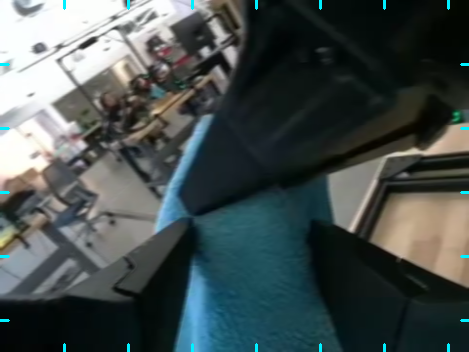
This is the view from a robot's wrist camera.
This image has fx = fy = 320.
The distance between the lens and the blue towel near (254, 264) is 4 inches.
